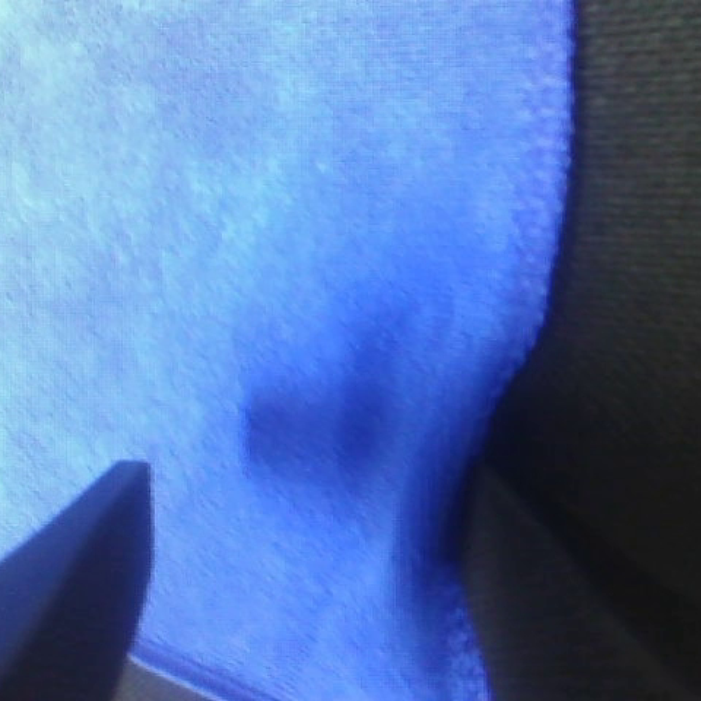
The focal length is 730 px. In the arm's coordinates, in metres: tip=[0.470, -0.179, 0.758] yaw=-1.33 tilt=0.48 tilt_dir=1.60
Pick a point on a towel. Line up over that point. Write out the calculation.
Towel: at (230, 244)
Spot straight below the gripper: (319, 505)
Offset right in the image: about -0.018 m
Offset up in the image: about 0.043 m
Image right, in the arm's axes = (cos(yaw), sin(yaw)) = (cos(-1.33), sin(-1.33)) = (0.238, -0.971)
Image up, in the arm's axes = (-sin(yaw), cos(yaw)) = (0.971, 0.238)
Move = offset right * image right + offset up * image up = -0.018 * (0.238, -0.971) + 0.043 * (0.971, 0.238) = (0.037, 0.028) m
Target = tip + move = (0.470, -0.179) + (0.037, 0.028) = (0.507, -0.151) m
Distance to move = sqrt(0.037^2 + 0.028^2) = 0.046 m
Lined up already (within 0.02 m)? 0.046 >= 0.02, so no
